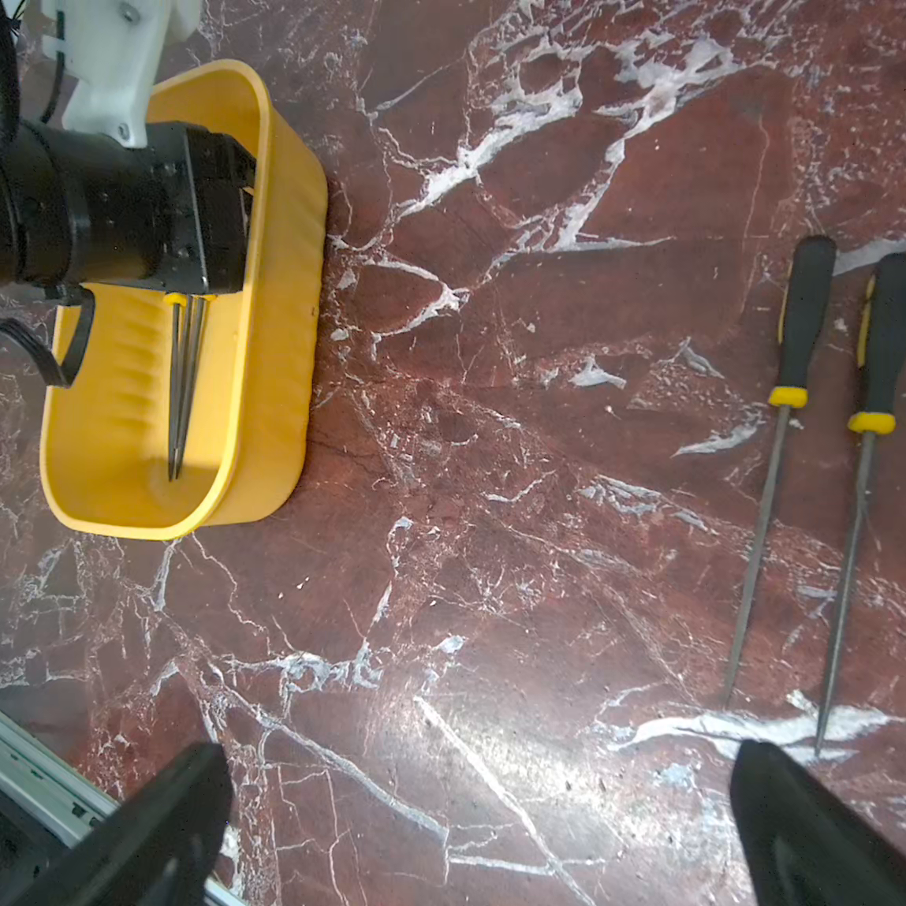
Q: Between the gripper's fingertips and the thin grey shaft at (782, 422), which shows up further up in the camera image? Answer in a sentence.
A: The thin grey shaft at (782, 422) is further up in the camera image.
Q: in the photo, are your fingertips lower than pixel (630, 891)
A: No.
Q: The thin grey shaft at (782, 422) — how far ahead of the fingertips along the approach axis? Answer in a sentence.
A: The gripper's remaining advance to be level with the thin grey shaft at (782, 422) is 13.8 cm.
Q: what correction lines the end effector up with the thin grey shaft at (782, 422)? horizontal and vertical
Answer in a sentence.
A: Pointing the fingers straight at the thin grey shaft at (782, 422) calls for a shift of 12.1 cm right and 0.7 cm up.
